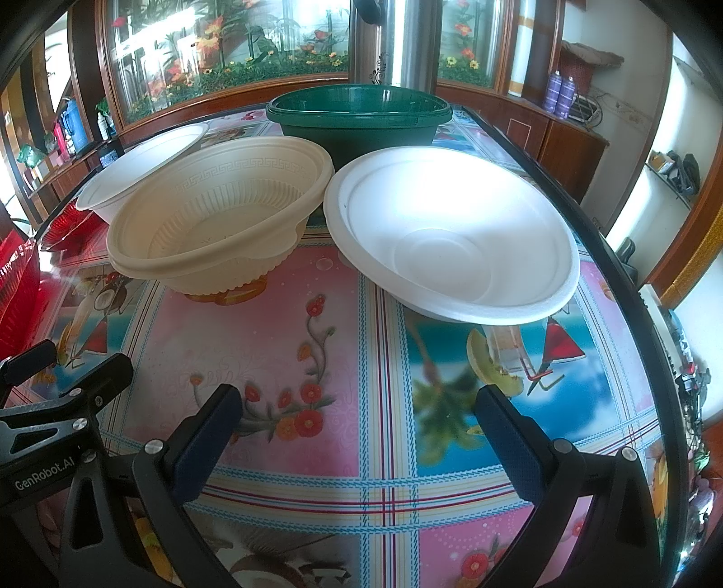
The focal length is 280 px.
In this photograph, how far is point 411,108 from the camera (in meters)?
0.256

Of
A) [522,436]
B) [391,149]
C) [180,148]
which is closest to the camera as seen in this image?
[522,436]

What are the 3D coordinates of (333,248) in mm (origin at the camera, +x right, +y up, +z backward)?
(-16, 36, -170)

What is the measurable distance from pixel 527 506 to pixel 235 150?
280 mm

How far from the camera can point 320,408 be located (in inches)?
4.42

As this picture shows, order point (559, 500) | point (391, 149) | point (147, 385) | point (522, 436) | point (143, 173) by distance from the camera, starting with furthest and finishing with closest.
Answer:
point (143, 173) > point (391, 149) > point (147, 385) > point (522, 436) > point (559, 500)

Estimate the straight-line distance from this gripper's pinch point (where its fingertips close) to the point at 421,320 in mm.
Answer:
44

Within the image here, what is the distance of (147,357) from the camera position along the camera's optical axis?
122mm

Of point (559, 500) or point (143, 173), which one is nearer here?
point (559, 500)

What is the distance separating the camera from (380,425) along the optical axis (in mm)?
108

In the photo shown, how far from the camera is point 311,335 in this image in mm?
133

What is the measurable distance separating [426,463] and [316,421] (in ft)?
0.160

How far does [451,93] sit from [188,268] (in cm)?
123.6

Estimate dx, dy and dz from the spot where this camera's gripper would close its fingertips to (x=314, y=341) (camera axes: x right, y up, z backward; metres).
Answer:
(-0.023, 0.020, -0.003)

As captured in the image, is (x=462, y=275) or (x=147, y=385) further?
(x=462, y=275)

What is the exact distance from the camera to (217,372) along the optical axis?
0.120 m

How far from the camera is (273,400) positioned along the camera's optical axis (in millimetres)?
113

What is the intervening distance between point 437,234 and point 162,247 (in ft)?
0.609

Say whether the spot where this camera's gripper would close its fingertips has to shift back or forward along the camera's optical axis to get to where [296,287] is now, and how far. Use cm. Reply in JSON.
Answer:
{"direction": "forward", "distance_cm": 2.1}

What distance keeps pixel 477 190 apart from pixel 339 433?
16.0 centimetres

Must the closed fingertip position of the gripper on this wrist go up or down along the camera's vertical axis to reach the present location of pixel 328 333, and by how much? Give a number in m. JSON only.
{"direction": "up", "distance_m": 0.023}

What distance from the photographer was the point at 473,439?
0.103m

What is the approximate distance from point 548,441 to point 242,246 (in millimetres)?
128

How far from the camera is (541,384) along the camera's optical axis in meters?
0.116

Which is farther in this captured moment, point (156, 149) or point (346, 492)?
point (156, 149)

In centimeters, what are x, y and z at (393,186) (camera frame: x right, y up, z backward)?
(2.0, 7.0, -15.3)

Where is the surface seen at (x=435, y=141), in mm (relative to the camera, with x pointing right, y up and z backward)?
(94, 201, -291)
